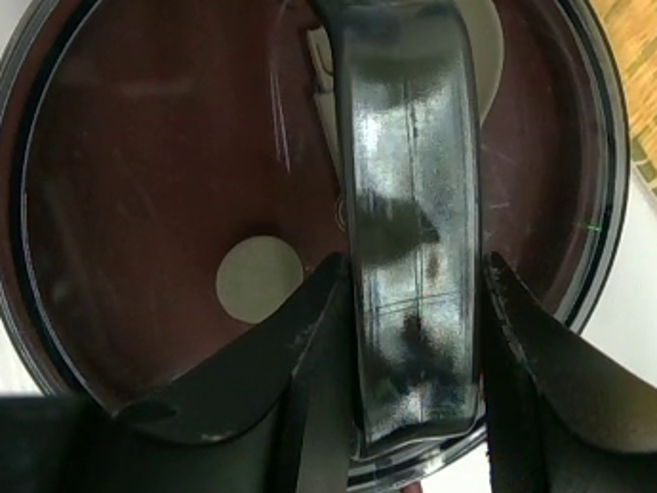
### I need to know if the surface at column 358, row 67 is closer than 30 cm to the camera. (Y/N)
Y

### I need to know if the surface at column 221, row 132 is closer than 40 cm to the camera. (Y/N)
Y

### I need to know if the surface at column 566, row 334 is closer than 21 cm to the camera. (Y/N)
Y

